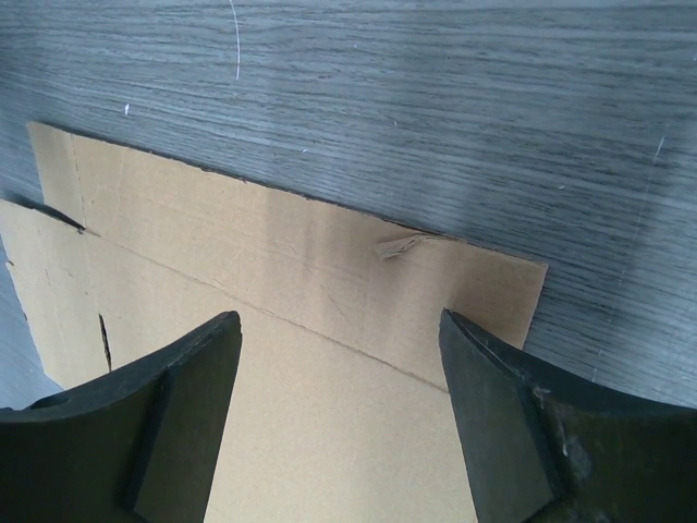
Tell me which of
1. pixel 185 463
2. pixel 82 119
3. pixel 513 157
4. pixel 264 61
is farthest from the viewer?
pixel 82 119

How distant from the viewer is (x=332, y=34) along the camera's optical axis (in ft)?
0.471

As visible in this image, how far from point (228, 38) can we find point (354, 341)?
0.132 m

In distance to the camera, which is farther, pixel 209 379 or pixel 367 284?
pixel 367 284

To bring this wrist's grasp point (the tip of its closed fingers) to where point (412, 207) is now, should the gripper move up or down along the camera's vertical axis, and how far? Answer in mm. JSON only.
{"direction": "up", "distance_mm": 38}

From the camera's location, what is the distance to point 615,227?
117 mm

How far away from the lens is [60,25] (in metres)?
0.222

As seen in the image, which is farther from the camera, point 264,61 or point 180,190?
point 180,190

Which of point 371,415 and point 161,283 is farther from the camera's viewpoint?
point 161,283

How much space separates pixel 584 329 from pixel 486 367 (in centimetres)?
5.0

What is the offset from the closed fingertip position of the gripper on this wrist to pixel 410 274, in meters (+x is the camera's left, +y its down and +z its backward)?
(-0.027, -0.015, -0.007)

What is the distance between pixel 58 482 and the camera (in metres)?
0.059

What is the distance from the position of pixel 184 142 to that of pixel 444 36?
0.127 meters

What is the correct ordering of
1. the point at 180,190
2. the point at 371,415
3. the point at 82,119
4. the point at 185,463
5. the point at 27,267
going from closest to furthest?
the point at 185,463 < the point at 371,415 < the point at 180,190 < the point at 82,119 < the point at 27,267

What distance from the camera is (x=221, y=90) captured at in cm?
17.7

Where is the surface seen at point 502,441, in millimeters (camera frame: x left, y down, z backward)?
(-35, 38, -92)

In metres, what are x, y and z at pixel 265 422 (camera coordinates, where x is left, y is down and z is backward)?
(0.042, 0.085, -0.232)

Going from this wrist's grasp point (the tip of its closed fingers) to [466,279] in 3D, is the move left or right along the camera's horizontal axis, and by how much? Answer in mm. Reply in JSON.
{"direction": "right", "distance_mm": 44}

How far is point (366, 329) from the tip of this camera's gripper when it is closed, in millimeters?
29

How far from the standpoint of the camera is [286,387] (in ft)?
0.698

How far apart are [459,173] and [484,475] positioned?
0.087 metres

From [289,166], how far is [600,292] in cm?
11.7

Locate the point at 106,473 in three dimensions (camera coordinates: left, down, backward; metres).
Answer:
(0.038, 0.033, -0.067)

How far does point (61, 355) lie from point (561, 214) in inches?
15.50

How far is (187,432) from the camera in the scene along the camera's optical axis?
4.00 inches

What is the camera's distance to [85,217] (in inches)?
10.54

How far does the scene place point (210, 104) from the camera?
0.598 feet
